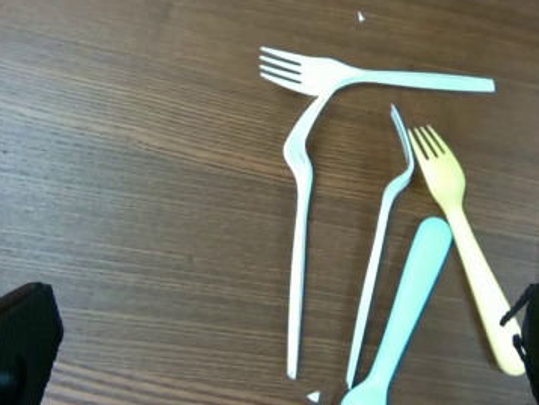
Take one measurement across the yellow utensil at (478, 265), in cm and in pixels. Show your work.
Actual size ≈ 15.9 cm
Opposite edges: (425, 128), (521, 373)
Size in the image = √((521 − 425)² + (373 − 128)²) = 263 px
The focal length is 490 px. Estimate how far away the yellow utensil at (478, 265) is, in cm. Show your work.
Depth = focal length × actual size ÷ size in the image = 490 × 15.9 ÷ 263 = 29.6 cm
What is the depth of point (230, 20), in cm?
32.9
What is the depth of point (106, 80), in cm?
30.6
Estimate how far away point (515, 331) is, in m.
0.30
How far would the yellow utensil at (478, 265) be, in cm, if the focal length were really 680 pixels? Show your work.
Depth = focal length × actual size ÷ size in the image = 680 × 15.9 ÷ 263 = 41.1 cm
